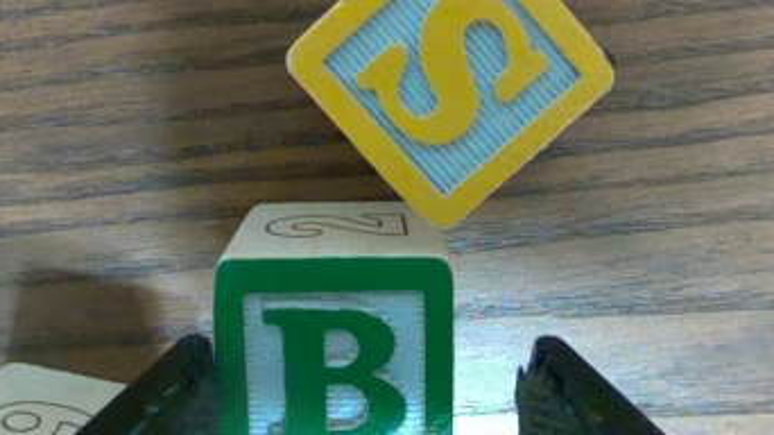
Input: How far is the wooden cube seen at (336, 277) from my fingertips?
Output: I'd put it at 1.5 cm.
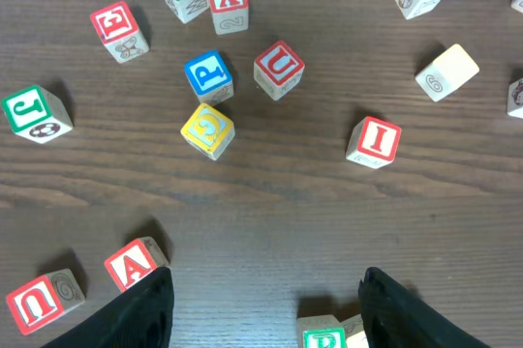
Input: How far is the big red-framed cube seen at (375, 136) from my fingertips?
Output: I'd put it at 18.4 cm.
